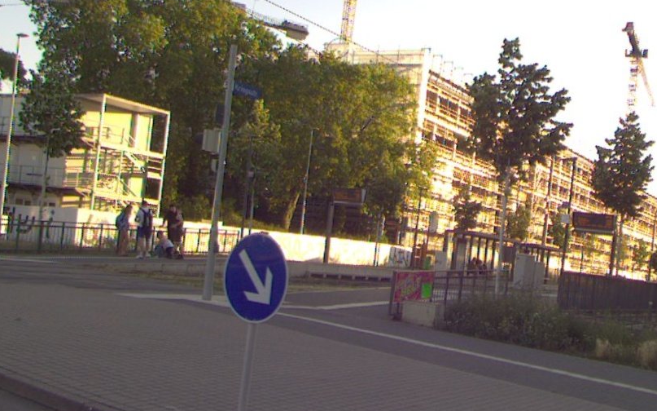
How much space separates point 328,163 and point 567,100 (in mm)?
47420

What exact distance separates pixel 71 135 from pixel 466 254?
2792cm

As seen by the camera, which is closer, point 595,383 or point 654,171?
point 595,383

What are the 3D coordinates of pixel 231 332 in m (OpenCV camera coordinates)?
(-1.16, 1.50, 10.11)

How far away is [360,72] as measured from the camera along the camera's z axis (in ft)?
218

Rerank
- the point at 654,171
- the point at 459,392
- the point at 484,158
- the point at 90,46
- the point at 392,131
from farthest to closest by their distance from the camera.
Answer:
the point at 392,131
the point at 90,46
the point at 654,171
the point at 484,158
the point at 459,392

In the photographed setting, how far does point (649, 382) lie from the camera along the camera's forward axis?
1122cm

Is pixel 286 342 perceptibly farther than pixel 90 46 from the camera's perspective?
No

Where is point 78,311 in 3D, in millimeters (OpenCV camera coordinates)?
(-3045, 1276, 10477)

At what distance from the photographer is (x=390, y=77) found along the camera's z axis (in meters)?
70.9

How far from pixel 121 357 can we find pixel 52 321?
1.93 metres

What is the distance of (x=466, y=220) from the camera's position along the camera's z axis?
1996 inches

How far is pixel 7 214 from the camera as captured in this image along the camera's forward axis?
50893 mm

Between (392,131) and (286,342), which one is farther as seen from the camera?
(392,131)

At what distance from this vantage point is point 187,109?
217ft

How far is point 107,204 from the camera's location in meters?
53.8

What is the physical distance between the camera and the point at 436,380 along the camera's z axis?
27.1ft

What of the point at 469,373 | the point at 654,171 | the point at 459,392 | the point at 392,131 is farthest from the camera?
the point at 392,131

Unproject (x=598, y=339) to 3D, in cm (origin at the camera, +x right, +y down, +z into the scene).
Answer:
(530, 252, 1505)

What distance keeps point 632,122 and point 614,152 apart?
1145 millimetres

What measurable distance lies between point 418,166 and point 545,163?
5312cm

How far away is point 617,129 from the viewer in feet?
84.5

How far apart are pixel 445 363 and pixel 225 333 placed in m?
2.81
